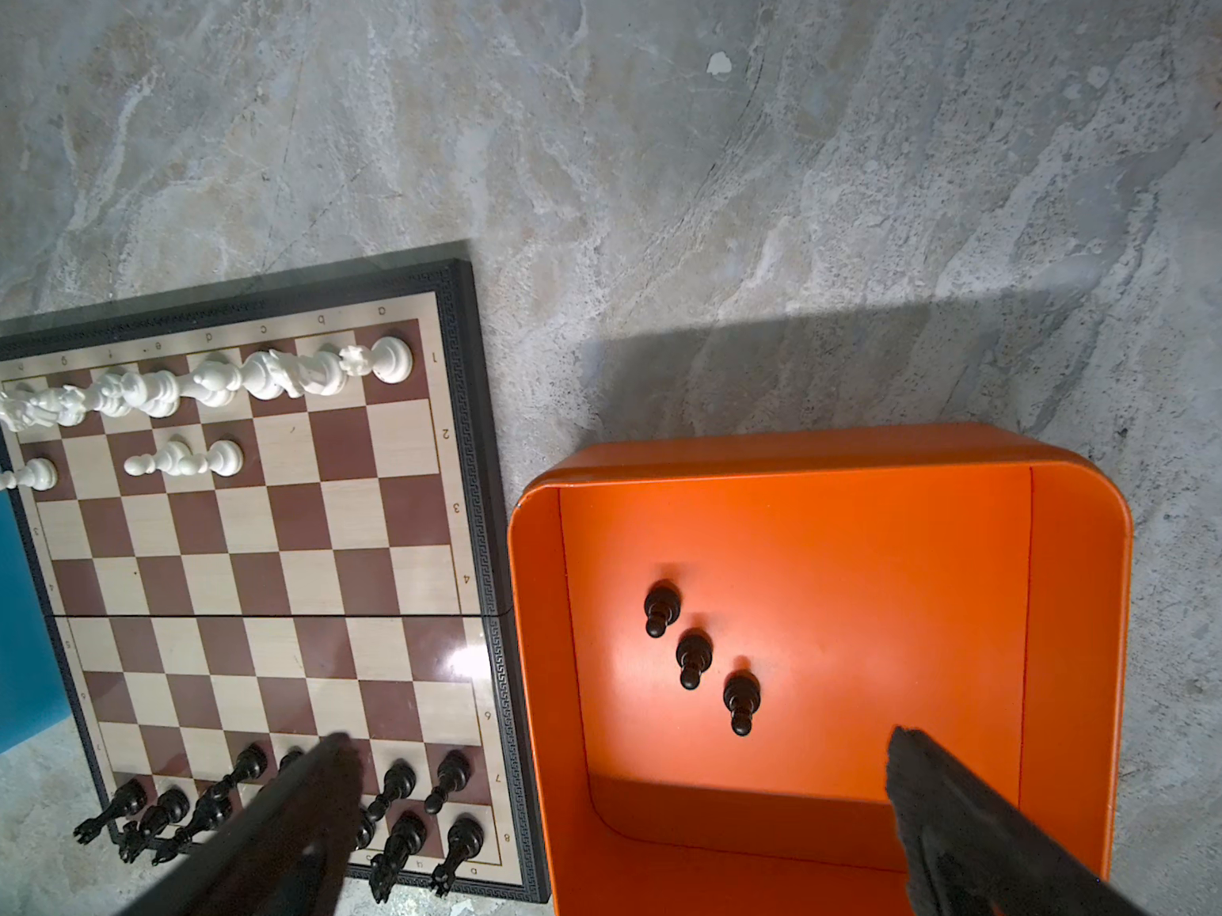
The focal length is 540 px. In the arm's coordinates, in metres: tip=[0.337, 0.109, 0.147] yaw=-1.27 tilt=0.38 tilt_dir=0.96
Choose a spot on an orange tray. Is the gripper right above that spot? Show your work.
Orange tray: at (896, 568)
Spot straight below the gripper: (690, 528)
Error right in the picture ≈ 0.081 m
Error up in the picture ≈ -0.009 m
Picture right, in the arm's axes = (cos(yaw), sin(yaw)) = (cos(-1.27), sin(-1.27)) = (0.296, -0.955)
Picture up, in the arm's axes = (-sin(yaw), cos(yaw)) = (0.955, 0.296)
Move = error right * picture right + error up * picture up = 0.081 * (0.296, -0.955) + (-0.009) * (0.955, 0.296) = (0.015, -0.080) m
Goal = tip + move = (0.337, 0.109) + (0.015, -0.080) = (0.352, 0.029) m
Length of the move = sqrt(0.015^2 + (-0.080)^2) = 0.081 m
Lined up (within 0.02 m)? 0.081 >= 0.02, so no
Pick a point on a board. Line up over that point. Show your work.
Board: at (279, 604)
Spot straight below the gripper: (690, 528)
Error right in the picture ≈ -0.203 m
Error up in the picture ≈ -0.048 m
Picture right, in the arm's axes = (cos(yaw), sin(yaw)) = (cos(-1.27), sin(-1.27)) = (0.296, -0.955)
Picture up, in the arm's axes = (-sin(yaw), cos(yaw)) = (0.955, 0.296)
Move = error right * picture right + error up * picture up = -0.203 * (0.296, -0.955) + (-0.048) * (0.955, 0.296) = (-0.106, 0.180) m
Goal = tip + move = (0.337, 0.109) + (-0.106, 0.180) = (0.231, 0.289) m
Length of the move = sqrt((-0.106)^2 + 0.180^2) = 0.209 m
Lined up before the move (within 0.02 m)? 0.209 >= 0.02, so no
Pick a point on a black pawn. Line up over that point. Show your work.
Black pawn: at (464, 841)
Spot straight below the gripper: (690, 528)
Error right in the picture ≈ -0.104 m
Error up in the picture ≈ -0.150 m
Picture right, in the arm's axes = (cos(yaw), sin(yaw)) = (cos(-1.27), sin(-1.27)) = (0.296, -0.955)
Picture up, in the arm's axes = (-sin(yaw), cos(yaw)) = (0.955, 0.296)
Move = error right * picture right + error up * picture up = -0.104 * (0.296, -0.955) + (-0.150) * (0.955, 0.296) = (-0.174, 0.055) m
Goal = tip + move = (0.337, 0.109) + (-0.174, 0.055) = (0.163, 0.164) m
Length of the move = sqrt((-0.174)^2 + 0.055^2) = 0.182 m
Lined up before the move (within 0.02 m)? 0.182 >= 0.02, so no
